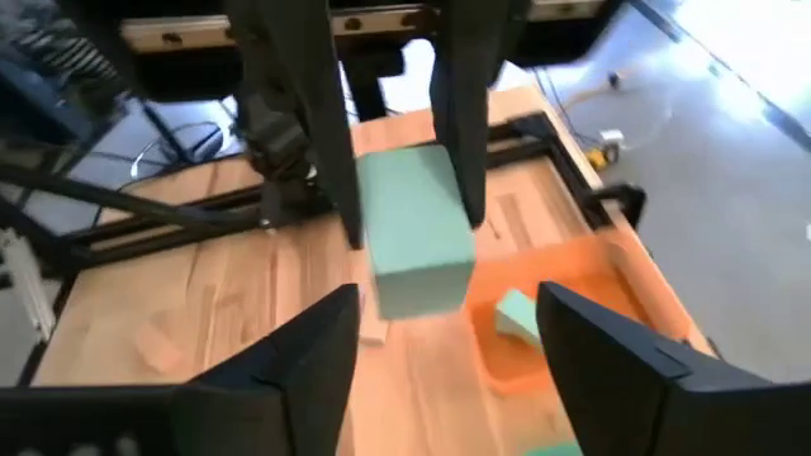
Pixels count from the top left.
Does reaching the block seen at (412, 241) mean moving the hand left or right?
left
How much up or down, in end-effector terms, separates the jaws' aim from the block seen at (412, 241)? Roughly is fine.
1 centimeter up
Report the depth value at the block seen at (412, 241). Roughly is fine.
~12 centimeters
